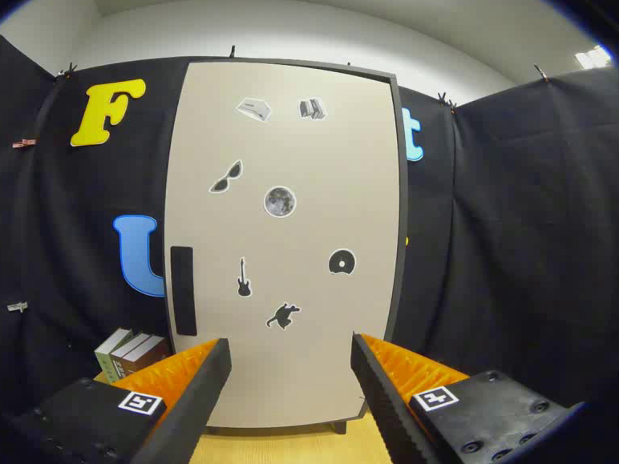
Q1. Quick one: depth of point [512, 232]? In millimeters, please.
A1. Estimated at 711 mm.

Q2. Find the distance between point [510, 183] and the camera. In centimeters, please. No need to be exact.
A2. Roughly 70 cm.

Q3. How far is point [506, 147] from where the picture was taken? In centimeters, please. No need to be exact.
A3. Its depth is about 68 cm.

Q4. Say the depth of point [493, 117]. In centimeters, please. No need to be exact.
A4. Its depth is about 69 cm.

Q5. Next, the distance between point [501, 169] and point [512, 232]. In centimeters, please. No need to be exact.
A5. Just about 25 cm.

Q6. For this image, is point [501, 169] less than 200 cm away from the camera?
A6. Yes

